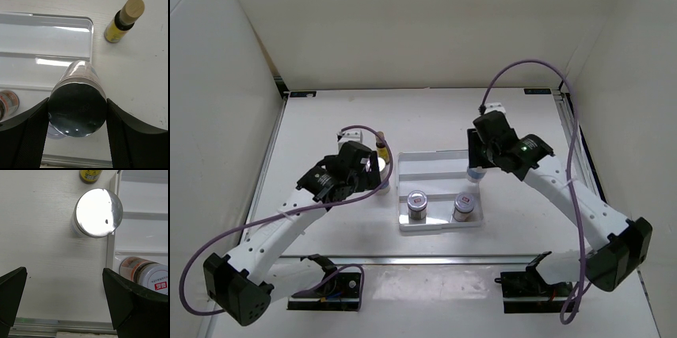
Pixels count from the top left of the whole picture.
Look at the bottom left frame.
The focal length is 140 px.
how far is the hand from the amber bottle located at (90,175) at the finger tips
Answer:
~8.1 in
